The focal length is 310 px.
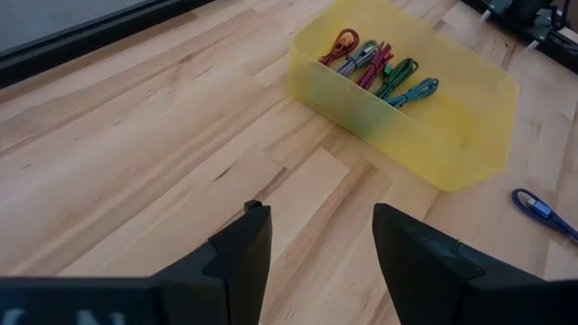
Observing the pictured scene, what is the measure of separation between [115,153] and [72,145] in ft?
0.121

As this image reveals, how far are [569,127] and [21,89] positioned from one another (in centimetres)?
74.1

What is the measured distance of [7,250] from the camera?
0.236 m

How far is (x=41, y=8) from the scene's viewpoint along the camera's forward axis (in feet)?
1.153

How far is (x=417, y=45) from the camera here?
41.2 cm

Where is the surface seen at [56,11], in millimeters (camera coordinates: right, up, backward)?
(-259, 169, -355)

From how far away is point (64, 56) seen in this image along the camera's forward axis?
0.327 metres

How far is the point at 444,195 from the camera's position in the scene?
0.357 m

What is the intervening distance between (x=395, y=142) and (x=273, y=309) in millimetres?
209

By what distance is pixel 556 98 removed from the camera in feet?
1.743

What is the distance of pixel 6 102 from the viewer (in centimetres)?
29.5

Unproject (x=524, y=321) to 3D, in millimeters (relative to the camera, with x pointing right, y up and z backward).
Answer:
(35, -24, -44)

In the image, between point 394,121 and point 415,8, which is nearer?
point 394,121

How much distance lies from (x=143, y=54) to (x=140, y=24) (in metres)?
0.044

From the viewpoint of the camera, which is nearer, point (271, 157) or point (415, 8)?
point (271, 157)

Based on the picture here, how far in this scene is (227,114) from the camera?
13.63 inches

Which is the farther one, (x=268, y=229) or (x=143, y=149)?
(x=143, y=149)

